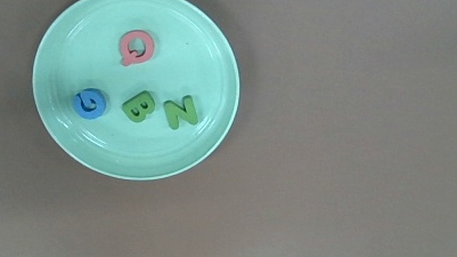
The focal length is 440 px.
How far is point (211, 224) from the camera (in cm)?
52.1
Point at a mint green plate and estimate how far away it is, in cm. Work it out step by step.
Location: (79, 57)
Edges: (33, 83), (238, 83)
Size in pixels = 238 − 33 = 205 px
Actual size ≈ 19.6 cm
Depth = focal length × actual size / size in pixels = 440 × 19.6 / 205 = 42.1 cm
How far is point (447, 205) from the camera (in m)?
0.518
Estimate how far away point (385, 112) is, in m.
0.467
